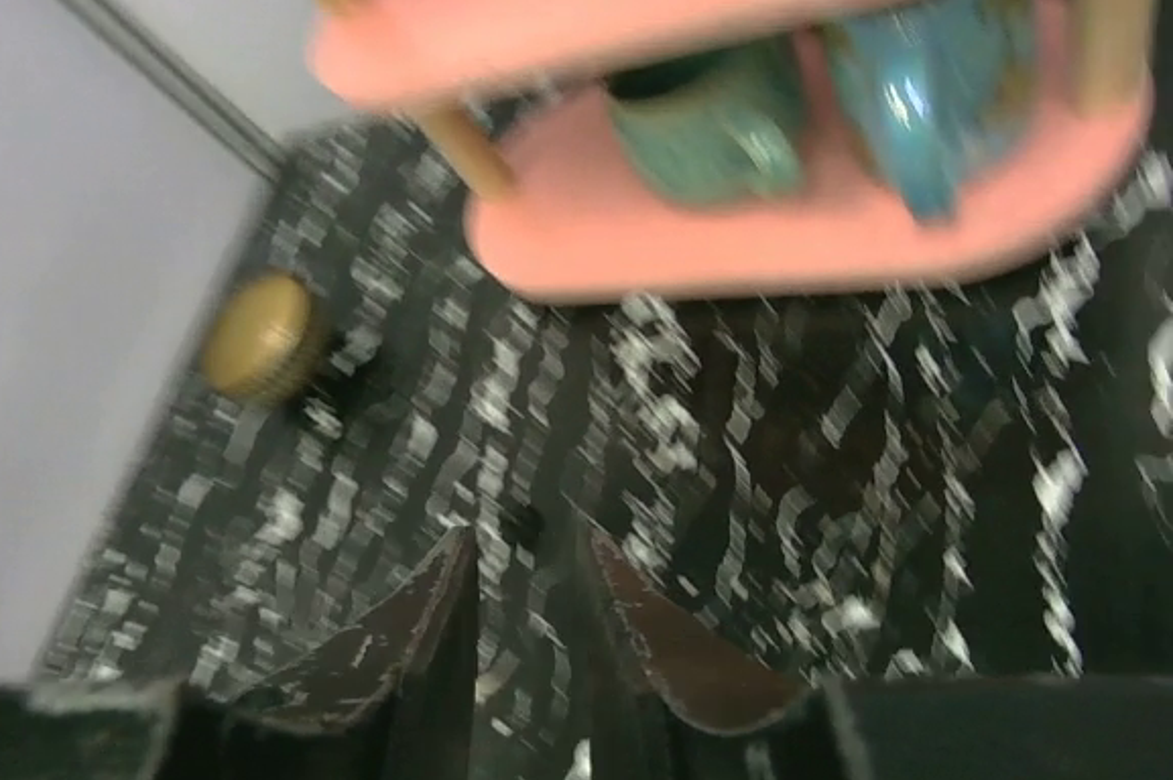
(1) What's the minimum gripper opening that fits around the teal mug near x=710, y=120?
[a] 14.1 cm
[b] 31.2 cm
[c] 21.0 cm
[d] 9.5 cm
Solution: [d]
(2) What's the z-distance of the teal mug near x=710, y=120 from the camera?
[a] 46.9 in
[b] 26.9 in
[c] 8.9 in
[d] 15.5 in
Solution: [d]
